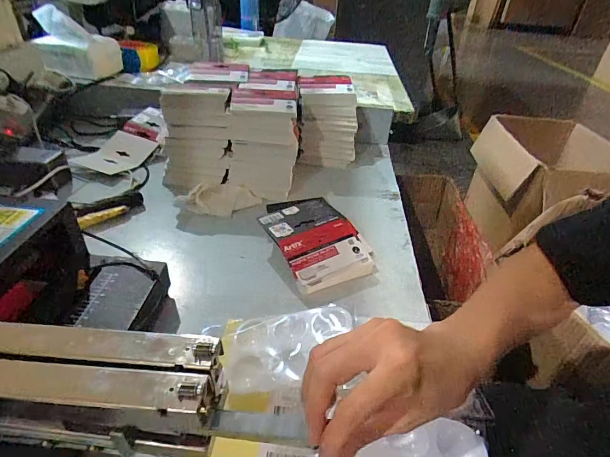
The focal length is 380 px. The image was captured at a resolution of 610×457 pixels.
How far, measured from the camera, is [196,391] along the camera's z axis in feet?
0.755

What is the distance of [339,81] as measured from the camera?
2.353ft

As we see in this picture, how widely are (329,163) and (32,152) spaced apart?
511 mm

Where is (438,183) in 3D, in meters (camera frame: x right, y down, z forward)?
(0.336, -0.112, 0.945)

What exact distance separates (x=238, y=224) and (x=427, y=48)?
2.087m

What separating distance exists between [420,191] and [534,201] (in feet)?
2.088

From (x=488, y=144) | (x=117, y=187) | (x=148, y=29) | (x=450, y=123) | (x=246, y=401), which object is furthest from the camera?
(x=450, y=123)

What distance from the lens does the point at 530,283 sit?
1.118 feet

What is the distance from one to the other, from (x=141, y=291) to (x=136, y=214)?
0.220 meters

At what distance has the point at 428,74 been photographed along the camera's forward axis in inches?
96.15

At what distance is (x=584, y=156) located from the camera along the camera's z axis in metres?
1.489

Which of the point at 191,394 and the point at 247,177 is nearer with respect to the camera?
the point at 191,394

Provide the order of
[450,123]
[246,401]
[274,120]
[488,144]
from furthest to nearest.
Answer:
1. [450,123]
2. [488,144]
3. [274,120]
4. [246,401]

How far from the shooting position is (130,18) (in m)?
1.358

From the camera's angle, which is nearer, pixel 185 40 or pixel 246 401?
pixel 246 401

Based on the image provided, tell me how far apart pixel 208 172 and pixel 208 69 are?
0.218m

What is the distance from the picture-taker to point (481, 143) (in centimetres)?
162.4

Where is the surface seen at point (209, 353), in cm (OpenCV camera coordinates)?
(-6.4, 8.4, 25.3)

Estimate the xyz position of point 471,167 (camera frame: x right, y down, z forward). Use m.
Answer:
(0.928, -0.341, 2.105)

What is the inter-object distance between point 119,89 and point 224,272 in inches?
22.90

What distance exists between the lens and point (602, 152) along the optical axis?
4.807 ft

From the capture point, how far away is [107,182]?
64.7 cm

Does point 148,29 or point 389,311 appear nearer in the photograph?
point 389,311
